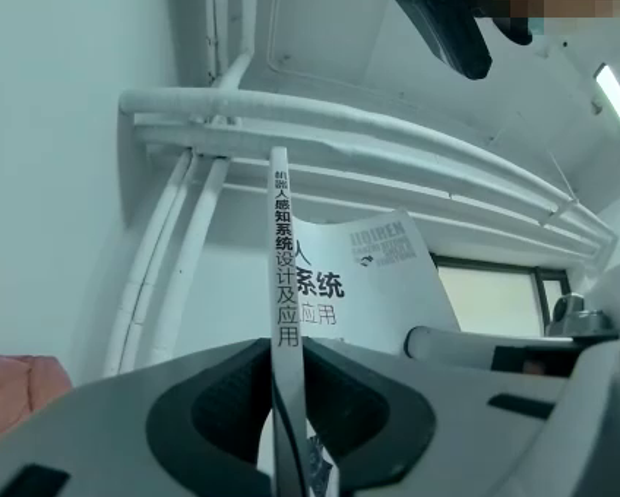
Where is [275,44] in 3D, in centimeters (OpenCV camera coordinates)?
(-21.7, -157.3, 127.5)

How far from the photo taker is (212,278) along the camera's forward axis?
86.7 cm

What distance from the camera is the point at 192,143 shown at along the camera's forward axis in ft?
2.983

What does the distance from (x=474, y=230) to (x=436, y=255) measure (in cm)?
32.5

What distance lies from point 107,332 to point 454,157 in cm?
185.5

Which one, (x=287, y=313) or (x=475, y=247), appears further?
(x=475, y=247)

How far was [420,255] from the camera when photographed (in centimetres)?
17.4

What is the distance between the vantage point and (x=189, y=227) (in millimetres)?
749

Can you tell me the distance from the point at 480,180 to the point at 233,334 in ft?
5.007

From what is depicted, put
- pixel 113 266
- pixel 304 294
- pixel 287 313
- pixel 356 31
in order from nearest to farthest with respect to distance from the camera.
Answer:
pixel 287 313 < pixel 304 294 < pixel 113 266 < pixel 356 31

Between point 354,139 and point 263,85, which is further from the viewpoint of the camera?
point 263,85

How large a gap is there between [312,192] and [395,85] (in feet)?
4.401

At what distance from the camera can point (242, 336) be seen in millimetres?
790

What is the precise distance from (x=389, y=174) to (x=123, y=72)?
55.41 inches

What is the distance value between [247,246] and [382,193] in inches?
29.24

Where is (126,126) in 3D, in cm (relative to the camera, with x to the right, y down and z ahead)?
(-80.4, -53.3, 68.2)

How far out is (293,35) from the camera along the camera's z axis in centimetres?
124.2

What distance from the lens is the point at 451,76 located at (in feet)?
4.651

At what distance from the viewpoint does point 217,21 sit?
814 millimetres

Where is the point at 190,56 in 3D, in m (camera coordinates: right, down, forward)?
(-0.769, -1.293, 1.017)

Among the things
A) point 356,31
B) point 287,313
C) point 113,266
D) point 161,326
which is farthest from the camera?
point 356,31

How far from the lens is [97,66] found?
1.391 feet

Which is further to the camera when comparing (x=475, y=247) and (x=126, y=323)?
(x=475, y=247)
